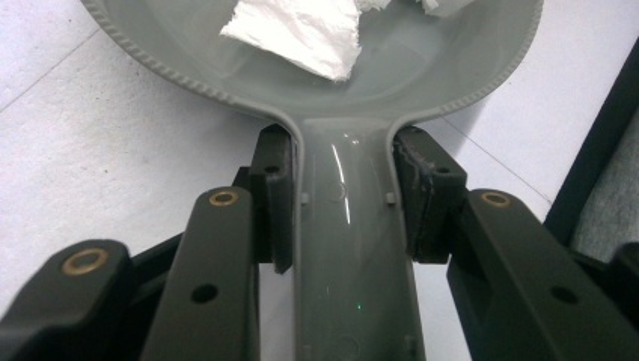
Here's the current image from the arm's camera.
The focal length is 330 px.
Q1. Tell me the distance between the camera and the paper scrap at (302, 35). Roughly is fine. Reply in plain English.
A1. Roughly 12 cm.

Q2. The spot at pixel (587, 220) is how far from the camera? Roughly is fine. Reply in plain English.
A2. About 22 cm.

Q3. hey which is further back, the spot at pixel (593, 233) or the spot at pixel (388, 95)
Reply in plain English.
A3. The spot at pixel (593, 233) is more distant.

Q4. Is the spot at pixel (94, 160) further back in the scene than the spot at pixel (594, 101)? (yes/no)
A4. No

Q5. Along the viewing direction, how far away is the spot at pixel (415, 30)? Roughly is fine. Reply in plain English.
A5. Depth: 14 cm.

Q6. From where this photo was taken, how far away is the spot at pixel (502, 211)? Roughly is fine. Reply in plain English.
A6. I'd estimate 7 cm.

